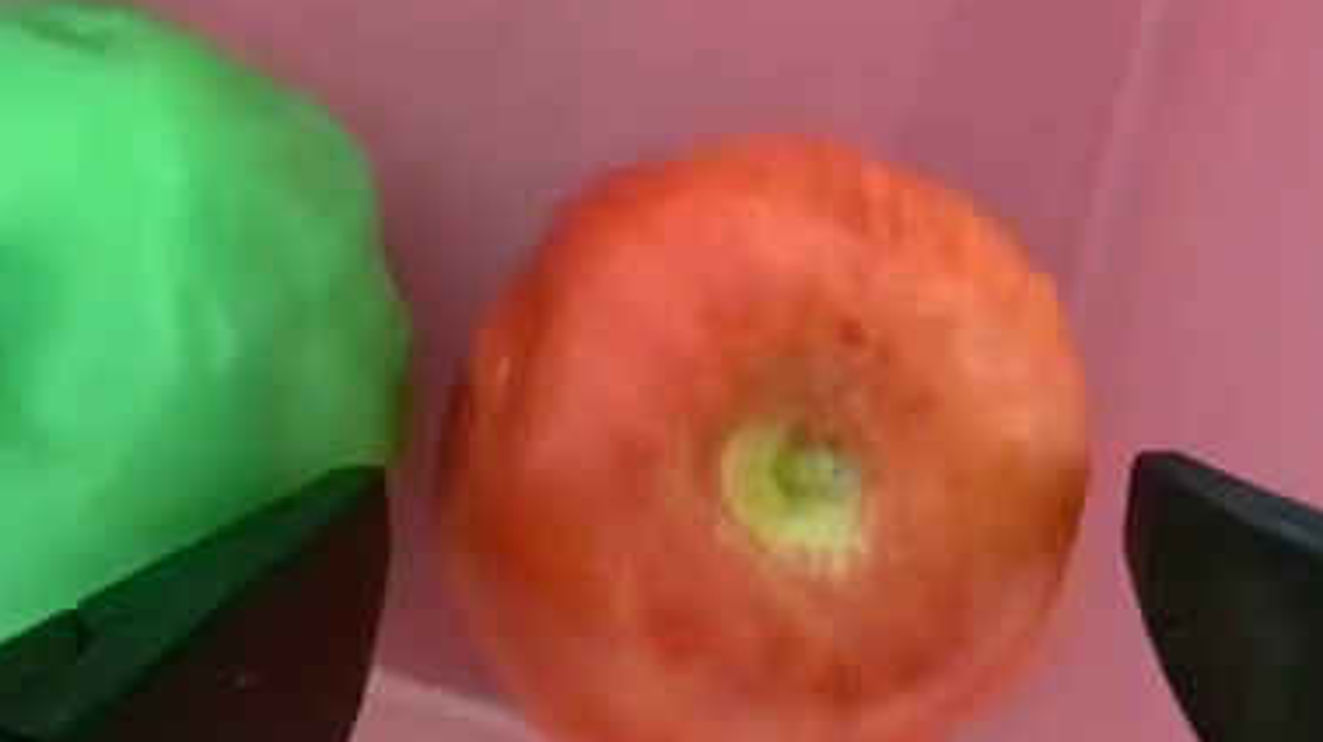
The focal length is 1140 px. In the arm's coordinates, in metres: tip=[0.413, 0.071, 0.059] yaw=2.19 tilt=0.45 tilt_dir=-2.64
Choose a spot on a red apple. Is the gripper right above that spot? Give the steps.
Red apple: at (761, 463)
Where the gripper would land: (751, 497)
Gap right in the picture ≈ -0.001 m
Gap up in the picture ≈ 0.004 m
Picture right, in the arm's axes = (cos(yaw), sin(yaw)) = (cos(2.19), sin(2.19)) = (-0.580, 0.814)
Picture up, in the arm's axes = (-sin(yaw), cos(yaw)) = (-0.814, -0.580)
Move = gap right × picture right + gap up × picture up = -0.001 × (-0.580, 0.814) + 0.004 × (-0.814, -0.580) = (-0.003, -0.003) m
Target = tip + move = (0.413, 0.071) + (-0.003, -0.003) = (0.410, 0.068) m
Length of the move = √((-0.003)² + (-0.003)²) = 0.004 m
Lined up (within 0.02 m)? 0.004 < 0.02, so yes
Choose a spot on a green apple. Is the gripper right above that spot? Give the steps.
Green apple: at (12, 323)
Where the gripper would land: (751, 497)
Gap right in the picture ≈ -0.064 m
Gap up in the picture ≈ 0.016 m
Picture right, in the arm's axes = (cos(yaw), sin(yaw)) = (cos(2.19), sin(2.19)) = (-0.580, 0.814)
Picture up, in the arm's axes = (-sin(yaw), cos(yaw)) = (-0.814, -0.580)
Move = gap right × picture right + gap up × picture up = -0.064 × (-0.580, 0.814) + 0.016 × (-0.814, -0.580) = (0.024, -0.061) m
Target = tip + move = (0.413, 0.071) + (0.024, -0.061) = (0.437, 0.010) m
Length of the move = √(0.024² + (-0.061)²) = 0.066 m
Lined up (within 0.02 m)? 0.066 ≥ 0.02, so no
